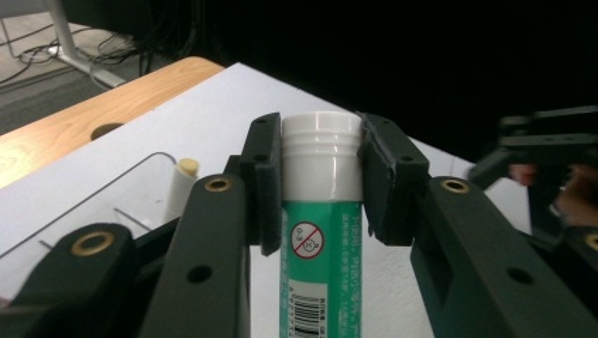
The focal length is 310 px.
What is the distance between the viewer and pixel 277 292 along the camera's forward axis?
0.260m

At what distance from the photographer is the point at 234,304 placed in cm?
4.7

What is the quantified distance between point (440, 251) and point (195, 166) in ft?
0.397

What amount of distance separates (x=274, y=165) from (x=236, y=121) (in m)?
0.360

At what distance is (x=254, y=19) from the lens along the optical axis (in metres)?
1.244

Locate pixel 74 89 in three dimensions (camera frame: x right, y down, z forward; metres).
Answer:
(-1.029, -0.365, 1.393)

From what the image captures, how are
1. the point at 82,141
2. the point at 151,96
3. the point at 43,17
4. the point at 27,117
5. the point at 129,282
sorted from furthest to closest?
1. the point at 43,17
2. the point at 27,117
3. the point at 151,96
4. the point at 82,141
5. the point at 129,282

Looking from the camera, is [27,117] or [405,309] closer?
[405,309]

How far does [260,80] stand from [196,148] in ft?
0.679

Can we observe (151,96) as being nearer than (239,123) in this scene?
No

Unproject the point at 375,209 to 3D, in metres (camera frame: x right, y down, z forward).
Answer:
(0.023, 0.012, 0.090)

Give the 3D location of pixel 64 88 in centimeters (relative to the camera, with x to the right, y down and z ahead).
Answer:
(-106.7, -36.9, 138.4)

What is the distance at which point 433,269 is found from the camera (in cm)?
7.4

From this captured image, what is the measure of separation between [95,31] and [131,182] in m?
2.056

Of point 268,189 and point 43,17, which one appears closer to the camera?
point 268,189

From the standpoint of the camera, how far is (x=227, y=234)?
61 mm

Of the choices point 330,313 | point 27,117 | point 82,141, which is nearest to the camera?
point 330,313

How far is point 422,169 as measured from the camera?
0.262 ft

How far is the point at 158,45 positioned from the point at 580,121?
174.2 centimetres

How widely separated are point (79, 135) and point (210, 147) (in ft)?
0.526

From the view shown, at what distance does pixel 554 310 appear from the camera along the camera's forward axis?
0.153 ft

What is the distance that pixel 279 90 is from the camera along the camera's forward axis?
51.4 centimetres

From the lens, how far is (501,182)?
442mm
